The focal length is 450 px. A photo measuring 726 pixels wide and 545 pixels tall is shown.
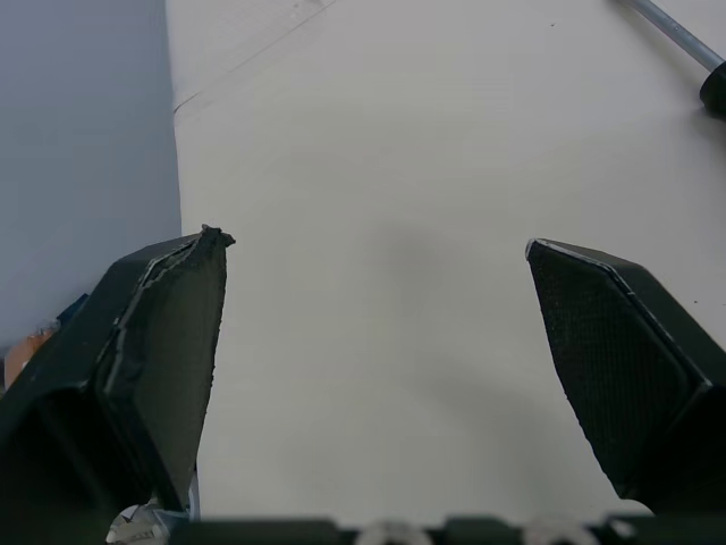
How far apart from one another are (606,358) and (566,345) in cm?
1.3

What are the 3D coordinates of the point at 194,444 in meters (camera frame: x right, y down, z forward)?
(-0.027, 0.028, 0.072)

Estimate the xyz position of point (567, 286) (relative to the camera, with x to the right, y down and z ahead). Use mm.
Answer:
(39, 3, 83)

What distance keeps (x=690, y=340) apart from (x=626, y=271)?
0.049 feet

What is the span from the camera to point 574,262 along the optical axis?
0.080 meters

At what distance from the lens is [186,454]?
69mm

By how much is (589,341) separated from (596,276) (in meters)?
0.011

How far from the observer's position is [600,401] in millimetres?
72

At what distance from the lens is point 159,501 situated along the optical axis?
6.5cm

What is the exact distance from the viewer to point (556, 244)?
9.1 centimetres

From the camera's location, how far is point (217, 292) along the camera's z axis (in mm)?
90

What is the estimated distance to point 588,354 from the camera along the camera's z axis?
7.5 centimetres

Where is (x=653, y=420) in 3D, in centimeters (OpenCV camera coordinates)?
(4.1, 2.1, 6.1)

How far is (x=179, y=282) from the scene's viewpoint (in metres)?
0.070

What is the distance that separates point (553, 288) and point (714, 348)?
34 millimetres

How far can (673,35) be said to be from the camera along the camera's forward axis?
0.600 feet

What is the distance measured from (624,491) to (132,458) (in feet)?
0.236
